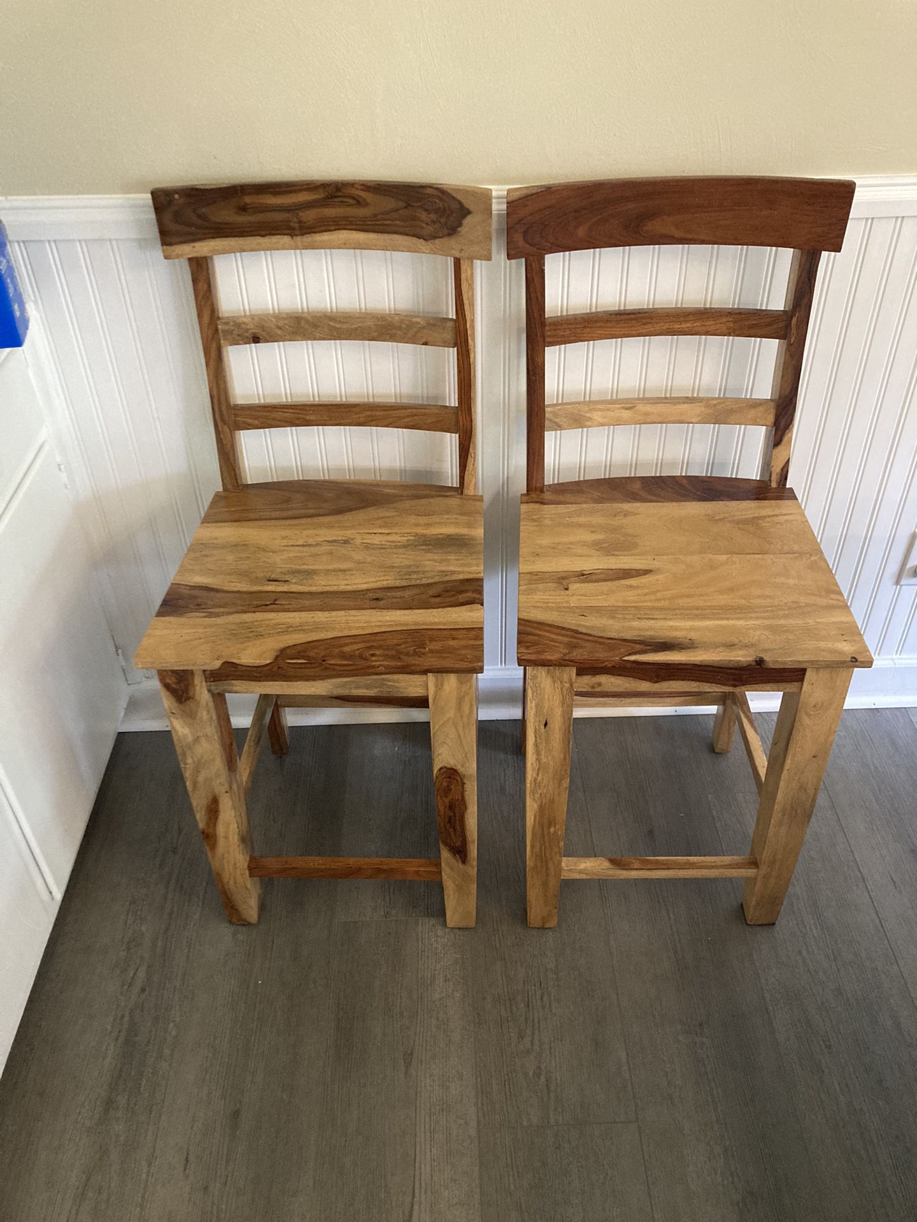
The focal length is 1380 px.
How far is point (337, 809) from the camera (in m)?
2.191
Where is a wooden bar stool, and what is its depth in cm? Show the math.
Pixel: (325, 536)
Edge pixels: (319, 872), (332, 182)
Apparent size = √((332 − 319)² + (872 − 182)²) = 690 px
Physical size ≈ 91.7 cm
Depth = focal length × physical size / apparent size = 1380 × 91.7 / 690 = 183.4 cm
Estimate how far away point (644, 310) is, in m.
1.900
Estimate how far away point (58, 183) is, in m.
1.859
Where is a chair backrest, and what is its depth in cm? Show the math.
Pixel: (672, 226)
Edge pixels: (526, 324), (839, 248)
Apparent size = √((839 − 526)² + (324 − 248)²) = 322 px
Physical size ≈ 42.5 cm
Depth = focal length × physical size / apparent size = 1380 × 42.5 / 322 = 182.1 cm
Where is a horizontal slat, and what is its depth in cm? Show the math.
Pixel: (324, 216)
Edge pixels: (158, 216), (490, 219)
Apparent size = √((490 − 158)² + (219 − 216)²) = 332 px
Physical size ≈ 44.1 cm
Depth = focal length × physical size / apparent size = 1380 × 44.1 / 332 = 183.3 cm
